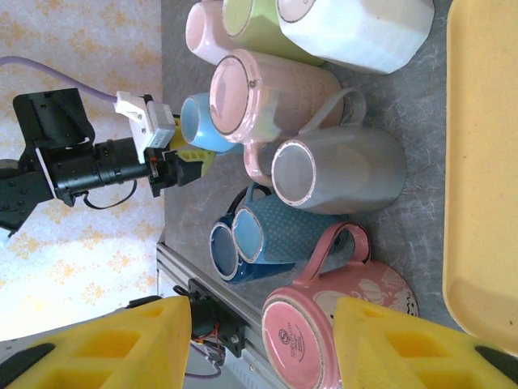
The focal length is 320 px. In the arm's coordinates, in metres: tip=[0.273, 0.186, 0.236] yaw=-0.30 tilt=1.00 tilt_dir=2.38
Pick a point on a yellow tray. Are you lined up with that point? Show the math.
Yellow tray: pixel (481, 219)
Spot straight below the gripper: (513, 229)
Offset right in the picture ≈ -0.019 m
Offset up in the picture ≈ 0.005 m
Picture right, in the arm's axes = (cos(yaw), sin(yaw)) = (cos(-0.30), sin(-0.30)) = (0.955, -0.296)
Picture up, in the arm's axes = (-sin(yaw), cos(yaw)) = (0.296, 0.955)
Move = offset right × picture right + offset up × picture up = -0.019 × (0.955, -0.296) + 0.005 × (0.296, 0.955) = (-0.017, 0.010) m
Goal = tip + move = (0.273, 0.186) + (-0.017, 0.010) = (0.256, 0.196) m
Length of the move = √((-0.017)² + 0.010²) = 0.01972 m
Lined up (within 0.02 m)? 0.01972 < 0.02, so yes
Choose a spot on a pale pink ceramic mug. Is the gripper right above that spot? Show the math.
Pale pink ceramic mug: pixel (267, 96)
Spot straight below the gripper: (513, 229)
Offset right in the picture ≈ -0.147 m
Offset up in the picture ≈ 0.104 m
Picture right, in the arm's axes = (cos(yaw), sin(yaw)) = (cos(-0.30), sin(-0.30)) = (0.955, -0.296)
Picture up, in the arm's axes = (-sin(yaw), cos(yaw)) = (0.296, 0.955)
Move = offset right × picture right + offset up × picture up = -0.147 × (0.955, -0.296) + 0.104 × (0.296, 0.955) = (-0.110, 0.143) m
Goal = tip + move = (0.273, 0.186) + (-0.110, 0.143) = (0.163, 0.329) m
Length of the move = √((-0.110)² + 0.143²) = 0.180 m
Lined up (within 0.02 m)? 0.180 ≥ 0.02, so no
